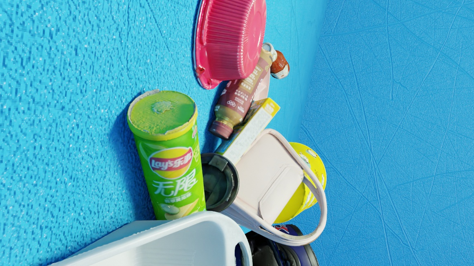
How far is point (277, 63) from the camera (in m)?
0.918
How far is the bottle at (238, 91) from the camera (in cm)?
66.9
